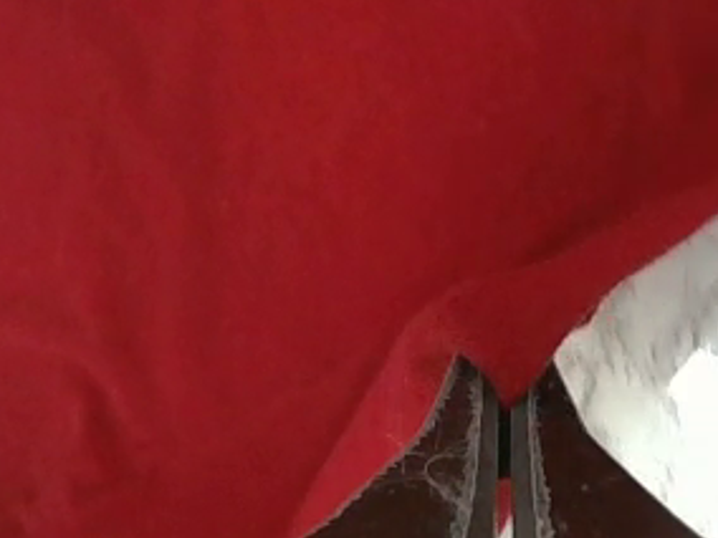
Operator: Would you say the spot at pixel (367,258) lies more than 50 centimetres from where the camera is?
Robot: No.
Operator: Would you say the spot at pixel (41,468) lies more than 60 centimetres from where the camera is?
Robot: No.
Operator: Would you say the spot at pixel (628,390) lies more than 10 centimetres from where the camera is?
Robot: Yes.
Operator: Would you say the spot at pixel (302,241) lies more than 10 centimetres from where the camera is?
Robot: Yes.
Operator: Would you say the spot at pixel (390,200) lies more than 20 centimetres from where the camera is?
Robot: Yes.
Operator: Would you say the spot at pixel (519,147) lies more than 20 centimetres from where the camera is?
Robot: Yes.
